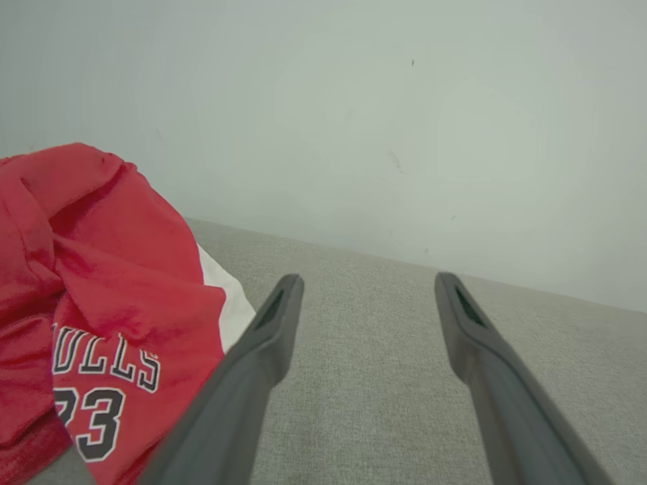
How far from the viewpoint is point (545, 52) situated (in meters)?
0.55

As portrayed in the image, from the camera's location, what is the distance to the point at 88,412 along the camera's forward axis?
14.9 centimetres

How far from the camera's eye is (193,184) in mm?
676

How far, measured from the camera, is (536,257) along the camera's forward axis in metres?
0.71

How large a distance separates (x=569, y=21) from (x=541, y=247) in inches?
17.43

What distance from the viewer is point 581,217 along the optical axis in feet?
2.20

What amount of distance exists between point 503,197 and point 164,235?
64.4 centimetres

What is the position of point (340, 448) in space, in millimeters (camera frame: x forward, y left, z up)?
(191, -10, -124)

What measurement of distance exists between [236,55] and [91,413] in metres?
0.58

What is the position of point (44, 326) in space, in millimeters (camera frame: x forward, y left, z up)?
(164, 131, -40)

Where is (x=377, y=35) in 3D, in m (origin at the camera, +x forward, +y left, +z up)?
(0.559, -0.091, 0.349)

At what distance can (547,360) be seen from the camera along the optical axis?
0.29 metres

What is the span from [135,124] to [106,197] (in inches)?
19.00

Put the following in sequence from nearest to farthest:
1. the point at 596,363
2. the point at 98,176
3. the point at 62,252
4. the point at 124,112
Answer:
the point at 62,252 → the point at 98,176 → the point at 596,363 → the point at 124,112

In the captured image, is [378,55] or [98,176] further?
[378,55]

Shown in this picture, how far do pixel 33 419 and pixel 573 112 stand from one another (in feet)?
2.70

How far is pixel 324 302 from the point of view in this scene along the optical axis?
1.015 ft

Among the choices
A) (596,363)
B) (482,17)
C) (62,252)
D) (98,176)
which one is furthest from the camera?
(482,17)

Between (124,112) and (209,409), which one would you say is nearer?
(209,409)

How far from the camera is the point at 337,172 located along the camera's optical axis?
65.1cm

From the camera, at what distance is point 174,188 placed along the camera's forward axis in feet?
2.24

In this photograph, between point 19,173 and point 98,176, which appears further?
point 98,176
